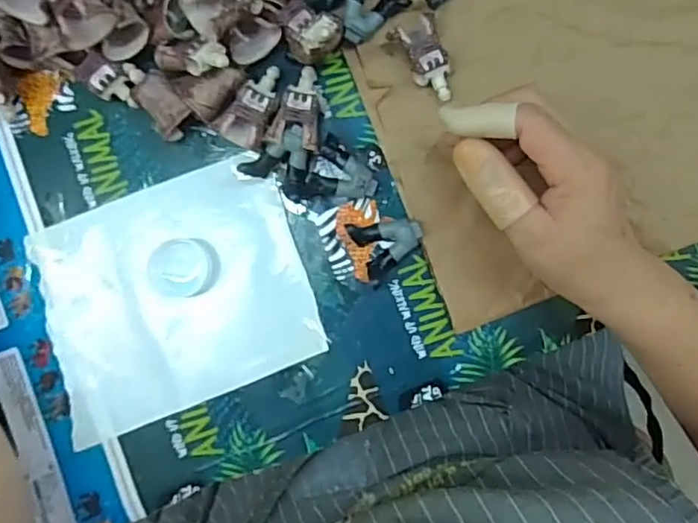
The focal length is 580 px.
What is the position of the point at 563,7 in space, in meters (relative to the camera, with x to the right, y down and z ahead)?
(0.126, -0.149, 0.309)

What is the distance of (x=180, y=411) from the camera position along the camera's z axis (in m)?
0.34

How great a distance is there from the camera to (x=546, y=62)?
31.3 cm

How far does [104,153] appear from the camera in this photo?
1.121 ft

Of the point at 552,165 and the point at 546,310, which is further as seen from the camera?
the point at 546,310

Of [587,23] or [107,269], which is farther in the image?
[107,269]

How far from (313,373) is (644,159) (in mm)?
223

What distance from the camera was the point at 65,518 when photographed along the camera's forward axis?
13.99 inches

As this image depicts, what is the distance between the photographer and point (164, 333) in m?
0.34

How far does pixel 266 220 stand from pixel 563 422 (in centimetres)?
25.8

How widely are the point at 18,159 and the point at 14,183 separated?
0.01 m

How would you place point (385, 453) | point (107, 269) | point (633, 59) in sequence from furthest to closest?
point (385, 453) > point (107, 269) > point (633, 59)

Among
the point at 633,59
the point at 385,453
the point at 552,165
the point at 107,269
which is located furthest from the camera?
the point at 385,453

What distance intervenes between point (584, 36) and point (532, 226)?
12.9 centimetres

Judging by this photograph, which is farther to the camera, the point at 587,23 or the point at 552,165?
the point at 587,23

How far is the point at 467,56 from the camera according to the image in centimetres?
32.1

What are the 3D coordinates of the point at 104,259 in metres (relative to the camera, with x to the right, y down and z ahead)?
(-0.134, -0.004, 0.341)

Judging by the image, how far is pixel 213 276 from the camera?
1.101ft

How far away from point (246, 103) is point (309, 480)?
0.24 meters

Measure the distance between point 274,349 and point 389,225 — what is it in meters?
0.09

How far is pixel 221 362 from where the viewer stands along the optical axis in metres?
0.34

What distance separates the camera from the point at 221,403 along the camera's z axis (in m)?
0.34

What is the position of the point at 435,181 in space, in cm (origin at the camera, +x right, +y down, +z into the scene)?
(5.0, -4.6, 32.1)
